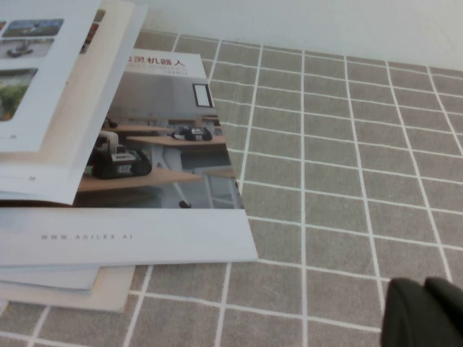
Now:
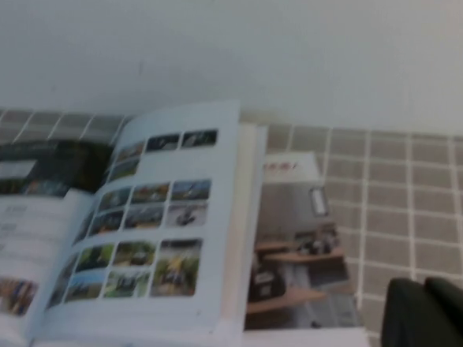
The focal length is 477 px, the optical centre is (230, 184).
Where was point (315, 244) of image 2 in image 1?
[193, 130]
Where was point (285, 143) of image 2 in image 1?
[167, 45]
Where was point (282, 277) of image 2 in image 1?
[148, 157]
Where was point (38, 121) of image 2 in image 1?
out of view
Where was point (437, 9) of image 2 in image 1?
out of view
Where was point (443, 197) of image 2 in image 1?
[337, 103]
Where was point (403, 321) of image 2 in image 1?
on the gripper
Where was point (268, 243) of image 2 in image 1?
[135, 126]
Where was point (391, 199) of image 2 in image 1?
[282, 102]
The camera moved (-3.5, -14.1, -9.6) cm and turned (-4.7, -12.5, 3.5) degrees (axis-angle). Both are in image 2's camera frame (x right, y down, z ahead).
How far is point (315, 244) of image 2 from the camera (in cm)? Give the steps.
Match in image 1: (193, 130)
Lens distortion: small
Without the rotation = (193, 130) rotated by (4.7, 12.5, -3.5) degrees = (293, 89)
Shift in y = 89 - 244 = -155 px
Pixels from centre = 89 - 184 = -95 px
Depth = (focal length · move down - pixels from centre · move ahead) / shift = (477 · (-14.1) - (-95) · (-9.6)) / (-155) = (-6725.7 - 912) / (-155) = -7637.7 / (-155) = 49.3 cm
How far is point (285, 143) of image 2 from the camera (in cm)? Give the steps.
Match in image 1: (167, 45)
Lens distortion: small
Without the rotation = (167, 45) rotated by (4.7, 12.5, -3.5) degrees = (261, 3)
Shift in y = 3 - 143 = -140 px
Pixels from centre = 3 - 184 = -181 px
Depth = (focal length · move down - pixels from centre · move ahead) / shift = (477 · (-14.1) - (-181) · (-9.6)) / (-140) = (-6725.7 - 1737.6) / (-140) = -8463.3 / (-140) = 60.5 cm
